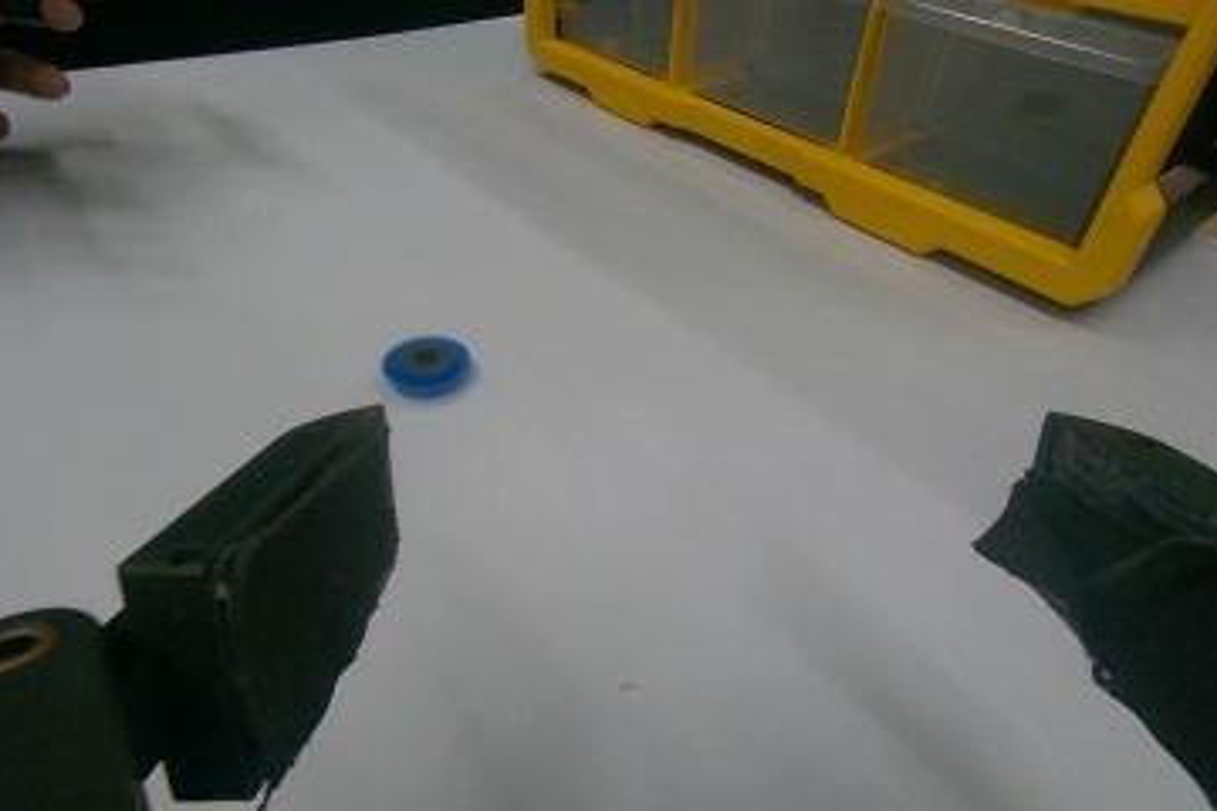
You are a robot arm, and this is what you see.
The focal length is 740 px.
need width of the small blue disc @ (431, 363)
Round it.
About 0.03 m.
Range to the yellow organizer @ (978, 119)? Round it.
About 0.30 m.
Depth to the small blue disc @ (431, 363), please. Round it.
About 0.25 m.
